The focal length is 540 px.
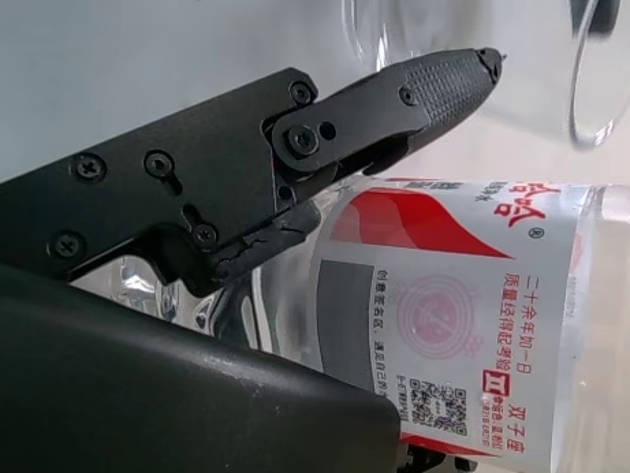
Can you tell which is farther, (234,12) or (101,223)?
(234,12)

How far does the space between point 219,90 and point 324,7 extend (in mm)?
45

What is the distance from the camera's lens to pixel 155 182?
7.7 centimetres

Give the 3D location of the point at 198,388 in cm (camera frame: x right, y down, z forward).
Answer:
(-1.3, 1.7, 6.1)

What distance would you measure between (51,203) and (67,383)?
0.027 m

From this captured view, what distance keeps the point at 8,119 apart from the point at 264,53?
7.1 centimetres

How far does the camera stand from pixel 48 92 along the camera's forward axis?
0.128m

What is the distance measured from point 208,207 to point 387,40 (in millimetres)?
137

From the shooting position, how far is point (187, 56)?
14.7cm

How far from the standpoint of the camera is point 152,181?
0.254 feet

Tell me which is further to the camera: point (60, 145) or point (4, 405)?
point (60, 145)

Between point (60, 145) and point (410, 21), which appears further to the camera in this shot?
point (410, 21)

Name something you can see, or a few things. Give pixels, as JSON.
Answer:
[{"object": "label", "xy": [463, 334]}]

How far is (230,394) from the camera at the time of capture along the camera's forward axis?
0.063 m

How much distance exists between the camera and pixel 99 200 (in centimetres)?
7.4

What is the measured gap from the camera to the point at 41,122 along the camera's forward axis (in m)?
0.129

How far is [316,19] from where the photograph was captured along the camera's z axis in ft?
0.565

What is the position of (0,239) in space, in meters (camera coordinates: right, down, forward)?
(-0.038, 0.001, 0.068)
